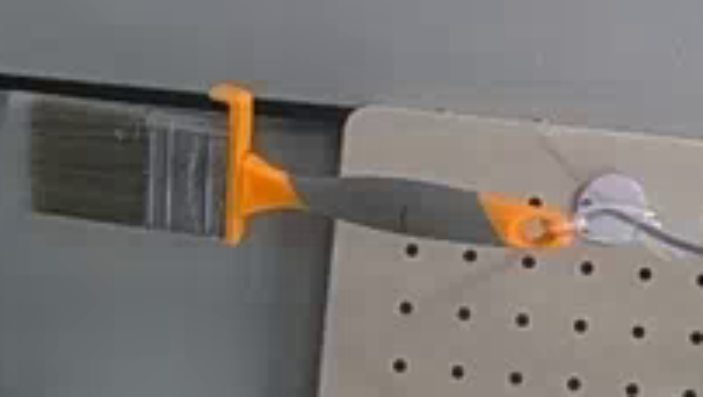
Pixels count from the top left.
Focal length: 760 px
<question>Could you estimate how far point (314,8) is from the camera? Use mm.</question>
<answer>It's roughly 400 millimetres from the lens.</answer>
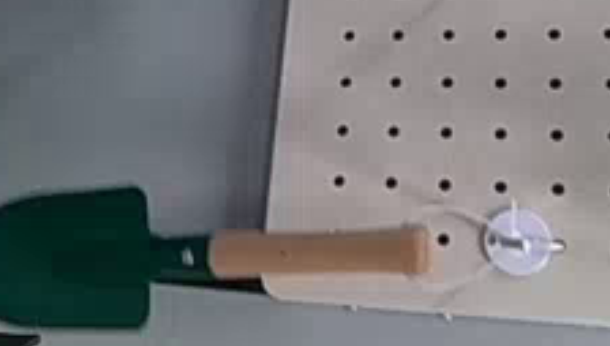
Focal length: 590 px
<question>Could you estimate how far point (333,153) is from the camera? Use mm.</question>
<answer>It's roughly 333 millimetres from the lens.</answer>
